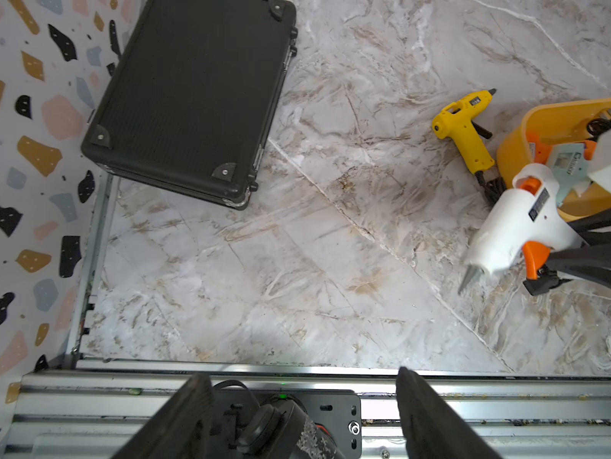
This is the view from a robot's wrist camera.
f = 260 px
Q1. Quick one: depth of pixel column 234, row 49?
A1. Pixel column 234, row 49 sits about 364 mm away.

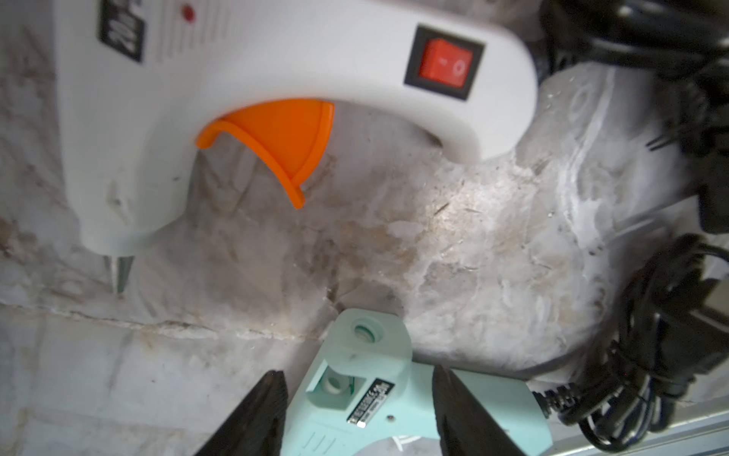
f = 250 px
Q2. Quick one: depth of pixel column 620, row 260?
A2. Pixel column 620, row 260 sits about 100 mm away.

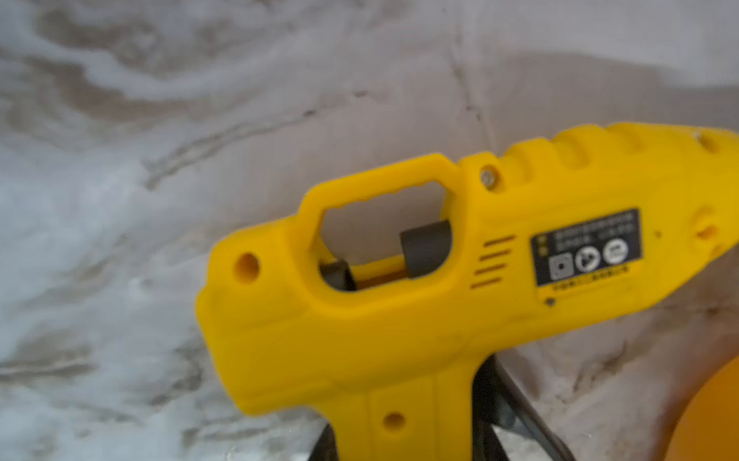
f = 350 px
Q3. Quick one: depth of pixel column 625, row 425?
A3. Pixel column 625, row 425 sits about 92 mm away.

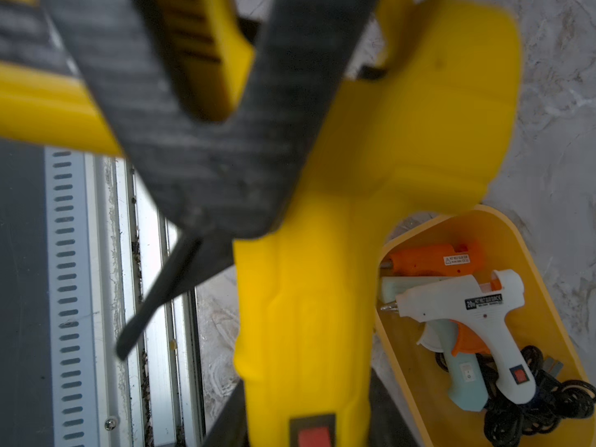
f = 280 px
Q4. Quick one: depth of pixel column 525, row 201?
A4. Pixel column 525, row 201 sits about 329 mm away.

